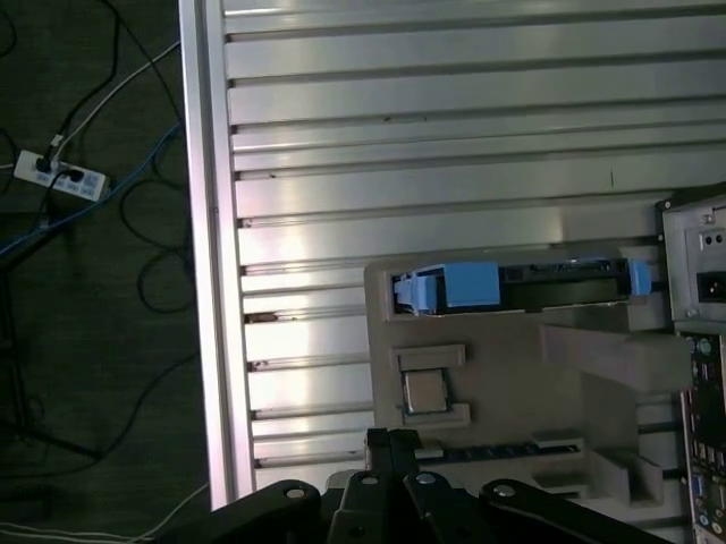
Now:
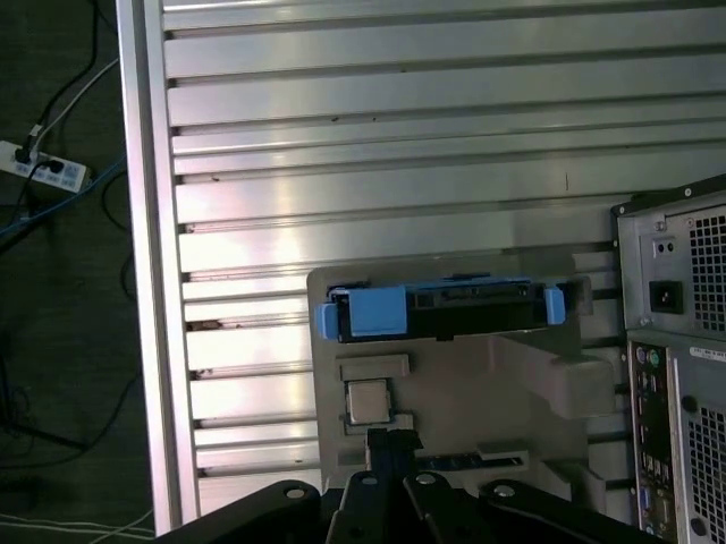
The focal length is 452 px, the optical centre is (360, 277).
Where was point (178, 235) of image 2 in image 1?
[237, 229]
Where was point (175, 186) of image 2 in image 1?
[234, 182]
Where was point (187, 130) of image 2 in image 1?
[246, 129]
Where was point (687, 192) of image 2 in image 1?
out of view
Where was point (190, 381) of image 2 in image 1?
[247, 372]
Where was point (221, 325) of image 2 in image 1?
[277, 318]
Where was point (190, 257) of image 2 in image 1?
[247, 251]
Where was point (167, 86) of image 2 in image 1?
[227, 86]
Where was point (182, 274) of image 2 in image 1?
[240, 268]
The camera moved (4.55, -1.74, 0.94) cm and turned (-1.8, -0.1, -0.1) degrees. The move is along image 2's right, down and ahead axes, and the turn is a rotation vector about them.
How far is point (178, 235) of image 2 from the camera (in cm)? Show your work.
Same point in image 1: (237, 229)
Lens distortion: small
Corrected for the turn = (237, 229) rotated by (1.8, 0.1, 0.1) degrees = (237, 214)
Parallax in x = 237 - 178 = 59 px
Pixels from centre = 237 - 360 = -123 px
Depth = (focal length * move right - pixels from centre * move ahead) / parallax = (452 * 4.55 - (-123) * 0.94) / 59 = (2056.6 - (-115.62)) / 59 = 2172.22 / 59 = 36.8 cm
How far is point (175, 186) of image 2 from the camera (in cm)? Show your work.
Same point in image 1: (234, 182)
Lens distortion: small
Corrected for the turn = (234, 182) rotated by (1.8, 0.1, 0.1) degrees = (234, 167)
Parallax in x = 234 - 175 = 59 px
Pixels from centre = 234 - 360 = -126 px
Depth = (focal length * move right - pixels from centre * move ahead) / parallax = (452 * 4.55 - (-126) * 0.94) / 59 = (2056.6 - (-118.44)) / 59 = 2175.04 / 59 = 36.9 cm
